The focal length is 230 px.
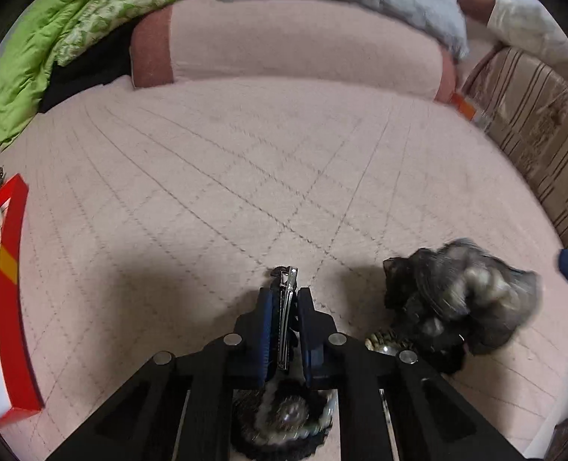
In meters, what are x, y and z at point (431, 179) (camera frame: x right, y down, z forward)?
(0.173, -0.060, 0.225)

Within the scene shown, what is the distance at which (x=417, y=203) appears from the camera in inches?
7.83

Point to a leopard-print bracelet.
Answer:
(384,344)

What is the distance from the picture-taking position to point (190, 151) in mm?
197

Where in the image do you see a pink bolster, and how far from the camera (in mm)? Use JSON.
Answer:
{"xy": [287, 46], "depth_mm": 327}

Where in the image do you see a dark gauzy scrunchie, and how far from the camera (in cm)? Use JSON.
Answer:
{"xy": [463, 296], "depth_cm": 7.4}

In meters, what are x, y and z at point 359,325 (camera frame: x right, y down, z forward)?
(0.047, 0.059, 0.129)

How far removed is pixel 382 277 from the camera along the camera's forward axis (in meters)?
0.15

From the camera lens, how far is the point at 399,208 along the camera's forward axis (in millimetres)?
190

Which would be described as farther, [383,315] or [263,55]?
[263,55]

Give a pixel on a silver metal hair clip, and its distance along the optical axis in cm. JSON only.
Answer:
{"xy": [288, 277], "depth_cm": 12.7}

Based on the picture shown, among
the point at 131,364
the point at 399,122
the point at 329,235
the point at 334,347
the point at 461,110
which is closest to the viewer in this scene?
the point at 334,347

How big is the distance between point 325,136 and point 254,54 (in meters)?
0.26

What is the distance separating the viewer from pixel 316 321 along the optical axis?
0.09 meters

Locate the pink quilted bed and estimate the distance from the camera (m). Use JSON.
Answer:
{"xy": [249, 172], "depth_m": 0.189}

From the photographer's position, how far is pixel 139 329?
10.8 centimetres

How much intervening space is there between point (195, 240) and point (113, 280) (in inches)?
2.63

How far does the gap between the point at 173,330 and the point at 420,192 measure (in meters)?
0.25

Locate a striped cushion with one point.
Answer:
(530, 109)

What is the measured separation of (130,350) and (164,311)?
0.116 feet

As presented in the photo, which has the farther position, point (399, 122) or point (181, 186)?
point (399, 122)

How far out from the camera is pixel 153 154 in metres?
0.19

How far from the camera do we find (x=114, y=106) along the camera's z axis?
259 millimetres
